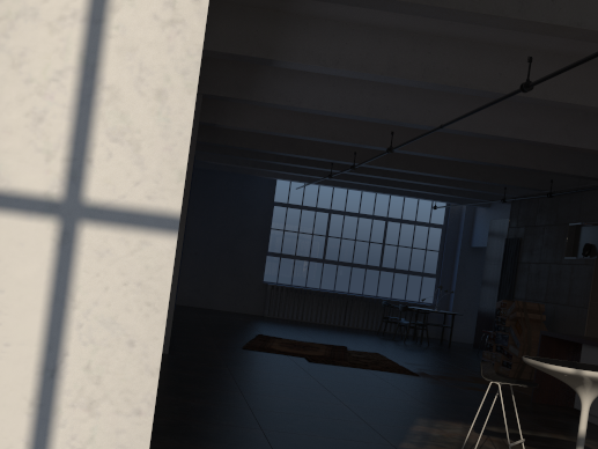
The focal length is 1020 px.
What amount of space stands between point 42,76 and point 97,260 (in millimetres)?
356

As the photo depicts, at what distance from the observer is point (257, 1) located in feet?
34.3

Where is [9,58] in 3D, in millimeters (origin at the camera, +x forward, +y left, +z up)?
(1879, 536, 307)

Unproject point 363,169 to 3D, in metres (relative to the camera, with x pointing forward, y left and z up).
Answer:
(21.46, -1.33, 1.13)

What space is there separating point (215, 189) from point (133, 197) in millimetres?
24767

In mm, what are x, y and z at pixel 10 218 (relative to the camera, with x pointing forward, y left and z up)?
(1871, 534, 12)

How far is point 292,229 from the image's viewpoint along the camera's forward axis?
26.9 metres

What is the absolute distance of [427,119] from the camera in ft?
45.6

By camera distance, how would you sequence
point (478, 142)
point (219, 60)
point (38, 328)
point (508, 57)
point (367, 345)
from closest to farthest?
point (38, 328)
point (508, 57)
point (219, 60)
point (478, 142)
point (367, 345)

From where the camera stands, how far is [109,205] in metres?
1.90

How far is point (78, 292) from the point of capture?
1884 millimetres

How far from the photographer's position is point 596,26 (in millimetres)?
8114

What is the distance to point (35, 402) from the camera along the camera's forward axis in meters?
1.87

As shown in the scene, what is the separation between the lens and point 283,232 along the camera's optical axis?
2690 centimetres

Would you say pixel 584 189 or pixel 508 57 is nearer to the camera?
pixel 508 57

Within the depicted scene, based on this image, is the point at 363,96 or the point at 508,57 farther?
the point at 363,96

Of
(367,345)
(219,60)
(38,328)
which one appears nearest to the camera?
(38,328)

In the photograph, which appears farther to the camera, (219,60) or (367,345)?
(367,345)

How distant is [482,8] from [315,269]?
19237 millimetres

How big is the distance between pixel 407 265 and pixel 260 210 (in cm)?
418

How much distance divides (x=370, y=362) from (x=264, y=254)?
10690mm

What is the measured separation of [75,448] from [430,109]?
40.6 feet

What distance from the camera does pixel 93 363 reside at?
1885 millimetres
